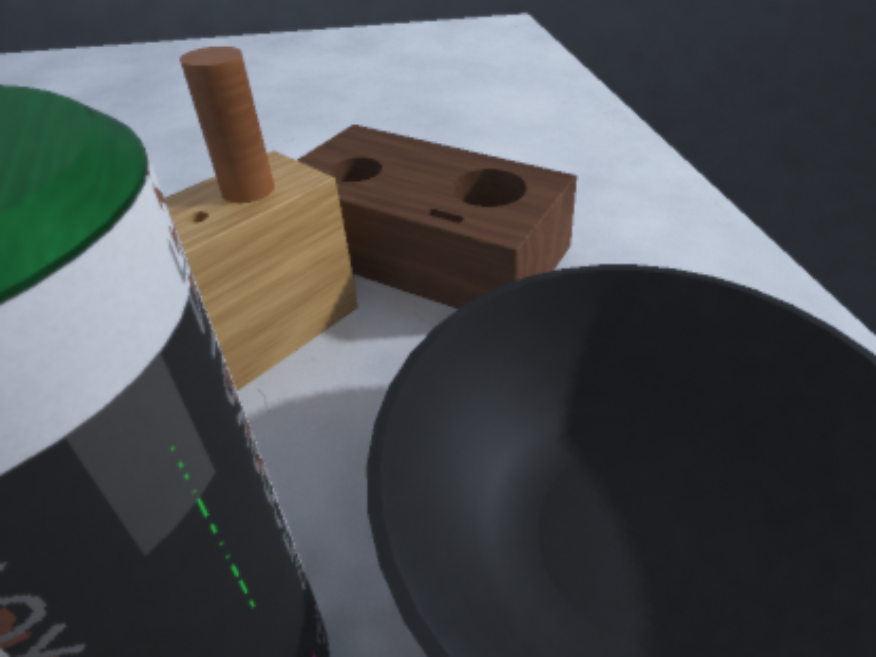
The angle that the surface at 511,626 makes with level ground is 41 degrees.
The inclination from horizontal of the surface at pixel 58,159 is 1 degree.
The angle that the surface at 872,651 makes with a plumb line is 36 degrees.
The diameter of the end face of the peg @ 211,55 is 0.017 meters.
